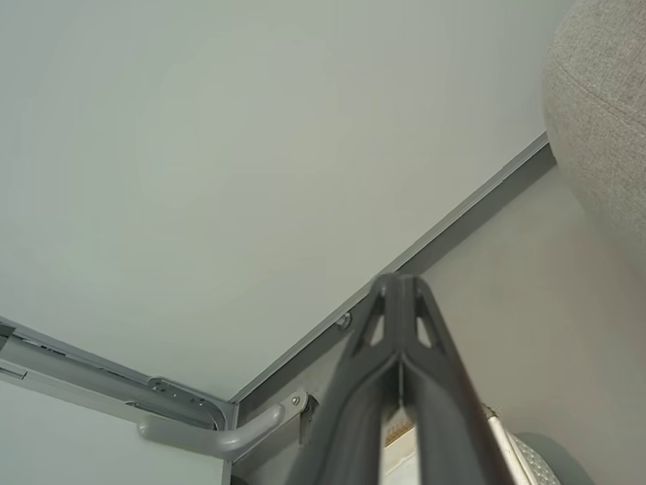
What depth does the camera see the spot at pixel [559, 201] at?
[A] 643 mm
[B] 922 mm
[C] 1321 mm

A

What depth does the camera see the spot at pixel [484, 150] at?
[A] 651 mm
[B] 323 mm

A

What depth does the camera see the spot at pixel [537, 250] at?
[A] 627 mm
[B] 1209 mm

A

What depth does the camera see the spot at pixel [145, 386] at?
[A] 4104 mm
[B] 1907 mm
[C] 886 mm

C

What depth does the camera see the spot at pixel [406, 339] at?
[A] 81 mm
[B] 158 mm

A

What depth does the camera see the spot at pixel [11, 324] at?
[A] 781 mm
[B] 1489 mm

A

